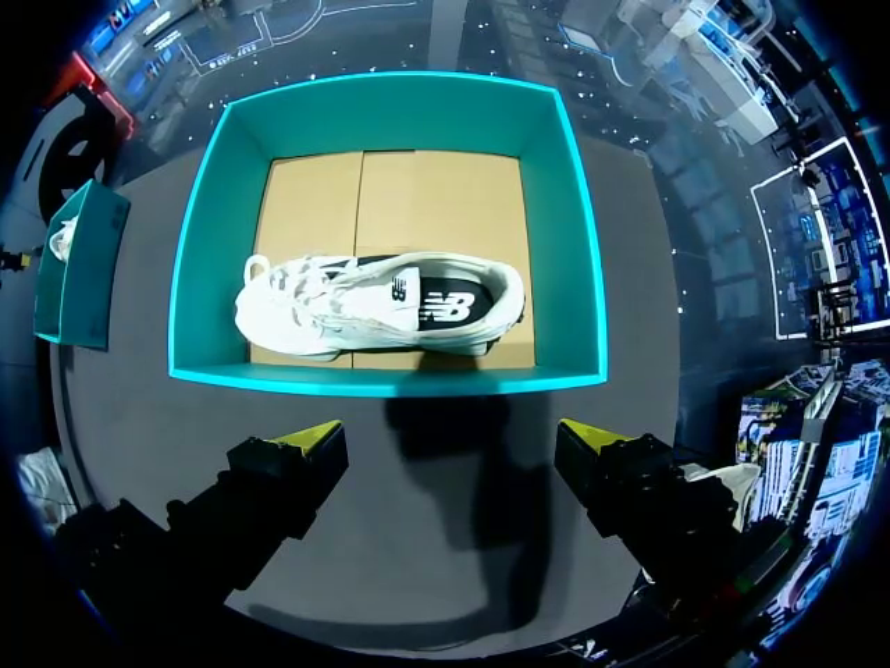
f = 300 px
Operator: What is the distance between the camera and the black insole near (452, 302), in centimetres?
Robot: 29 centimetres, roughly.
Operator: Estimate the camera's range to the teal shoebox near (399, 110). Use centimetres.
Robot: The depth is 27 centimetres.
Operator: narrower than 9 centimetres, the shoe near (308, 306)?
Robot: Yes
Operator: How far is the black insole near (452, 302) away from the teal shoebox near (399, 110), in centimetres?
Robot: Roughly 23 centimetres.
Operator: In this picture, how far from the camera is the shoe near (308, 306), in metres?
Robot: Depth: 0.23 metres.
